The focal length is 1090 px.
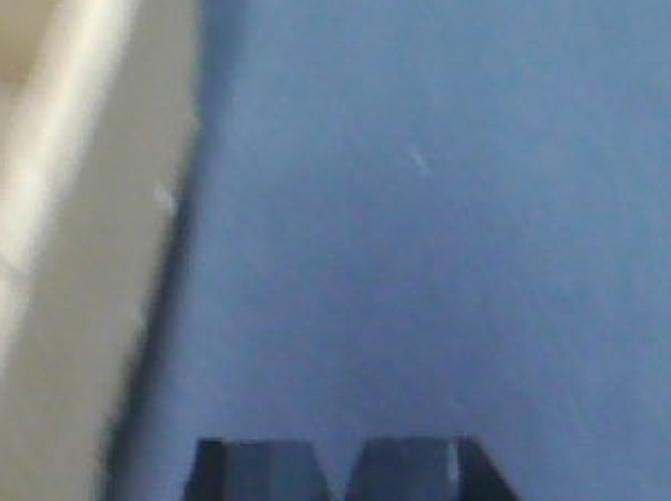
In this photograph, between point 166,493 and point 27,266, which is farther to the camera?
point 166,493

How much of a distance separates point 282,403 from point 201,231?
0.082 m

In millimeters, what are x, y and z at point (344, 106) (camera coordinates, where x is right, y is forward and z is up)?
(4, 484, 65)

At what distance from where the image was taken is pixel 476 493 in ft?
0.337

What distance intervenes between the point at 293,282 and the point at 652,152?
16.6 centimetres

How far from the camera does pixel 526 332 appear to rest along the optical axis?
1.417 feet

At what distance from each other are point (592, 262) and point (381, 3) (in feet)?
0.532

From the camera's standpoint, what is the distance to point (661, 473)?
1.322 ft

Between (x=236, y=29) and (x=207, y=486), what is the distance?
42.0 cm

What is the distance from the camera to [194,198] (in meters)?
0.456

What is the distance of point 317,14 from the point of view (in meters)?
0.510

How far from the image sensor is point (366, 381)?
422 millimetres

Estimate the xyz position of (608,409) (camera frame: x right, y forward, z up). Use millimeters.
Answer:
(103, 416, -60)

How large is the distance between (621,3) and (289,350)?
23.5 centimetres

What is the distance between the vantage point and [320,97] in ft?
1.595

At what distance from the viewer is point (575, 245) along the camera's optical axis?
450mm

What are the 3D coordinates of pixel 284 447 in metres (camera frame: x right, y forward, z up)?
(-0.005, 0.110, -0.020)

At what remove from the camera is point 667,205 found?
0.458 metres

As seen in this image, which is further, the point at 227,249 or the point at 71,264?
the point at 227,249

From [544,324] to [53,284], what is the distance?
0.853ft
